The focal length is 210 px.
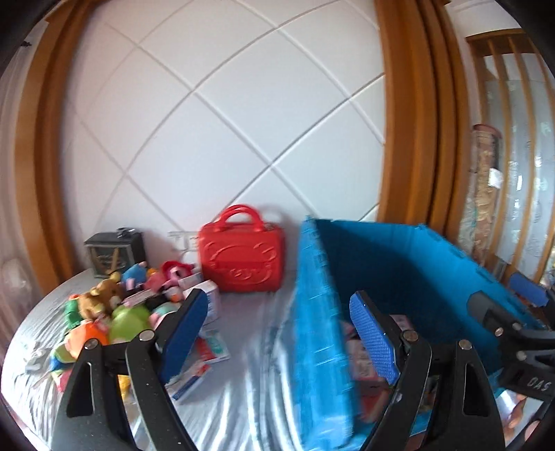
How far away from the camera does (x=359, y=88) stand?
66.5cm

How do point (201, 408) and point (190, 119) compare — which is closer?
point (201, 408)

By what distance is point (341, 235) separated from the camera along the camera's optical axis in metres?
0.628

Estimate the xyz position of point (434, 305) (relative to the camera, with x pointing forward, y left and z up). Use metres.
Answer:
(0.445, -0.436, -0.196)

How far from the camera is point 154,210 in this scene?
760mm

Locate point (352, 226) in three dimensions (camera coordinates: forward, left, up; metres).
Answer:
(0.618, -0.229, 0.025)

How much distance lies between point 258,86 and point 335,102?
11.64 inches

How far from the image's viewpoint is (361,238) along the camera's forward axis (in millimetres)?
626

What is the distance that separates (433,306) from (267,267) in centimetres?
53.6

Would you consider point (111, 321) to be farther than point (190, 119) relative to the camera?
No

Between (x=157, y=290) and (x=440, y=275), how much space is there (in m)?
0.823

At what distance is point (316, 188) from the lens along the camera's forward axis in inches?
31.46

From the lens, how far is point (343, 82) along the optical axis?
0.653m

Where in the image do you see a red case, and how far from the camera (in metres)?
(240, 258), 0.681 metres

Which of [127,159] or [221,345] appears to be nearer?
[221,345]

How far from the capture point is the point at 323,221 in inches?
24.50

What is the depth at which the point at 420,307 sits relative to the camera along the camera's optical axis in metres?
0.512

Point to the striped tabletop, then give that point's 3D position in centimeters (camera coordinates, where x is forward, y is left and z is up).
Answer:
(242,398), at (35.8, 7.3, -35.7)

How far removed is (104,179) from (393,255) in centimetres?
117.7
